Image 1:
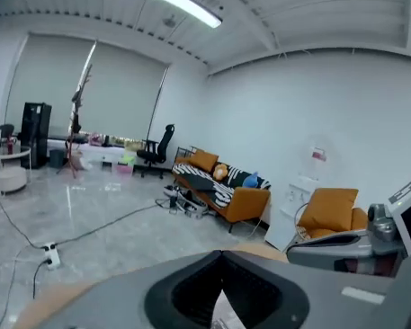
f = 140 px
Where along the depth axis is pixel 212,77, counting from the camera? 3.56m
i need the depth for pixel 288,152 1.59m
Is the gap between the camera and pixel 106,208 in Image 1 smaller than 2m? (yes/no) yes
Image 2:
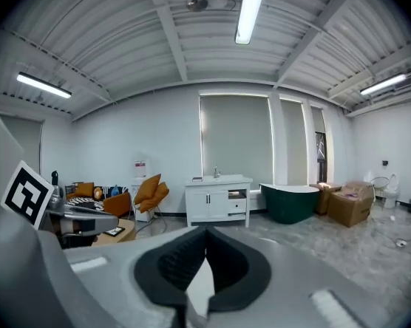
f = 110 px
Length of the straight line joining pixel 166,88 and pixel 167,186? 2.00m
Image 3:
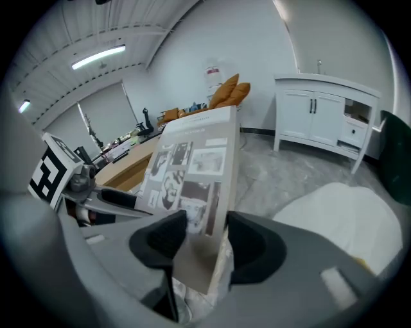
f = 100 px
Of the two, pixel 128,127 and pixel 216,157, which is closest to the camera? pixel 216,157
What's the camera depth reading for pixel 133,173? 0.57m
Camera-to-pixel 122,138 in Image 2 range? 2.07m
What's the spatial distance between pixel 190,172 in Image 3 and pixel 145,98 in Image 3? 2.95m
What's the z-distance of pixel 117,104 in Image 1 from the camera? 2.89m
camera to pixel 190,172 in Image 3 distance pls 0.12m
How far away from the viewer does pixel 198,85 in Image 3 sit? 1.36m
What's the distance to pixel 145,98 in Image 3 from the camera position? 1.98m
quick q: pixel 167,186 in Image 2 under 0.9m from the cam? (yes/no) no
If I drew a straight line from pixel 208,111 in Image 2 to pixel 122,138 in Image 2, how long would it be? 1.85m
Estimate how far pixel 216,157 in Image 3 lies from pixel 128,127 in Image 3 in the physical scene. 3.98m
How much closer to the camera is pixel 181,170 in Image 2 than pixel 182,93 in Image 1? 1.42m
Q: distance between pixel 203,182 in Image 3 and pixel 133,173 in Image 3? 0.66m
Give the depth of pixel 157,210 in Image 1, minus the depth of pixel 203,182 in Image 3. 1.51m
